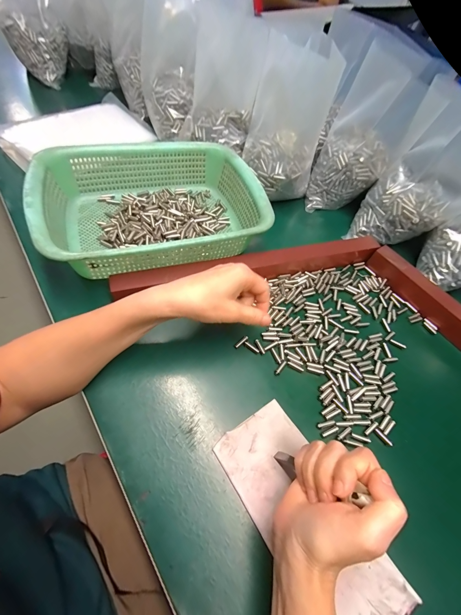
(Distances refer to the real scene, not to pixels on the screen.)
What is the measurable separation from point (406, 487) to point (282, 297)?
43.4 centimetres

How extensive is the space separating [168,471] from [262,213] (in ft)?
1.080

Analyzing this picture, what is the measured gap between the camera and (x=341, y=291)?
15.88 inches

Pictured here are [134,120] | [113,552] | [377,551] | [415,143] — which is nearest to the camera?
[377,551]

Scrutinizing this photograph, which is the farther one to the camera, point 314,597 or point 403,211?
point 403,211

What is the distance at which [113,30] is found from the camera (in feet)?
1.697

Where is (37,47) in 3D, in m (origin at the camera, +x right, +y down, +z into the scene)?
(-0.417, -0.562, 0.573)

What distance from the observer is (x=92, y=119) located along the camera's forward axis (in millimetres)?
552

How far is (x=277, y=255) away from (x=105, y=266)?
228mm

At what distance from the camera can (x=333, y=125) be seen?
45.4 cm

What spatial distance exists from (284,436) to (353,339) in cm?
16.3

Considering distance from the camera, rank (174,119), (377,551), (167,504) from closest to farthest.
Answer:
1. (377,551)
2. (167,504)
3. (174,119)

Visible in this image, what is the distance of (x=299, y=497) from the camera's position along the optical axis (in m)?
0.217

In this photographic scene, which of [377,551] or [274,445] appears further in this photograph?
[274,445]

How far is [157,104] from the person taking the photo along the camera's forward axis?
1.678 ft

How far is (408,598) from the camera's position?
22.4cm

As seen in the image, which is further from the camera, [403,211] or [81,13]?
[81,13]

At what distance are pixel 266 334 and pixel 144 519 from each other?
0.225m

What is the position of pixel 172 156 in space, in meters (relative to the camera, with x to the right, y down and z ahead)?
(-0.094, -0.246, 0.433)

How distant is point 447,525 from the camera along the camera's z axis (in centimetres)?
40.2

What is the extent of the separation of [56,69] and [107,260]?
0.635 meters

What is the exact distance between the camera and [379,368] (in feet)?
1.115

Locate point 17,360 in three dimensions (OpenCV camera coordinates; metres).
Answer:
(-0.200, 0.050, 0.250)
